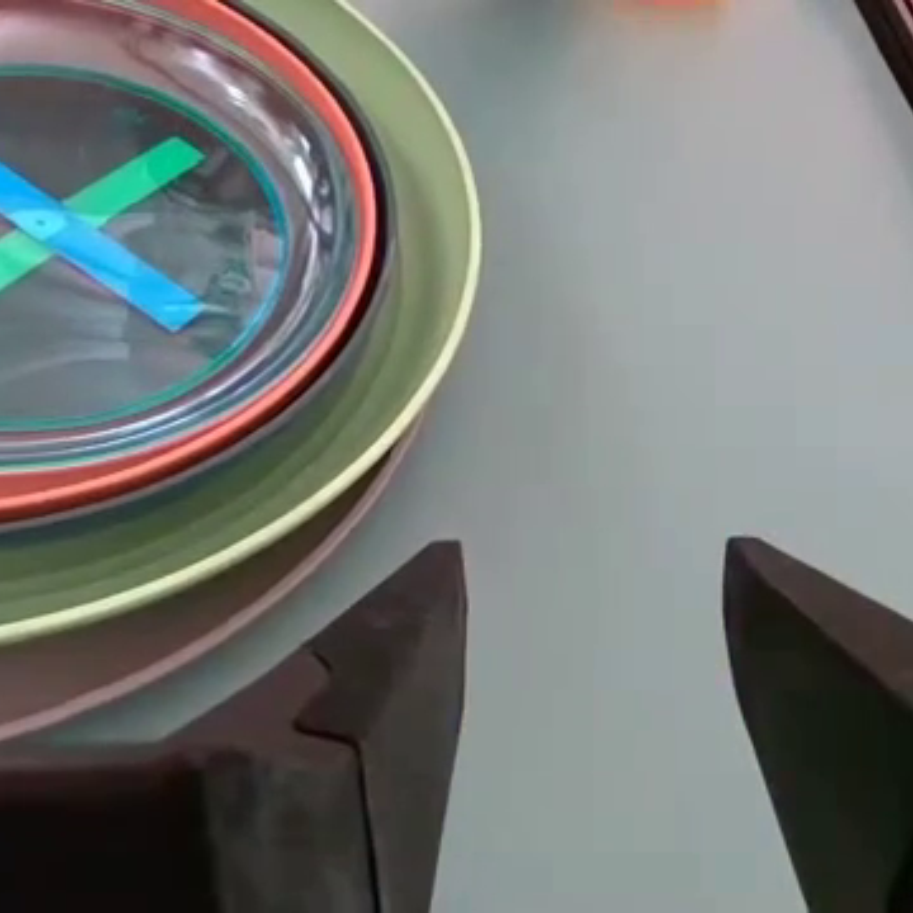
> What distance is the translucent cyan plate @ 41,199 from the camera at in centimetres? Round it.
Looks like 21 cm.
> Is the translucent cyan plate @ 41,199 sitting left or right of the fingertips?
For the translucent cyan plate @ 41,199, it's left.
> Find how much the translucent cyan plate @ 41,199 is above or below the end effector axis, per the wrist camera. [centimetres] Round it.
Around 4 cm up, I think.
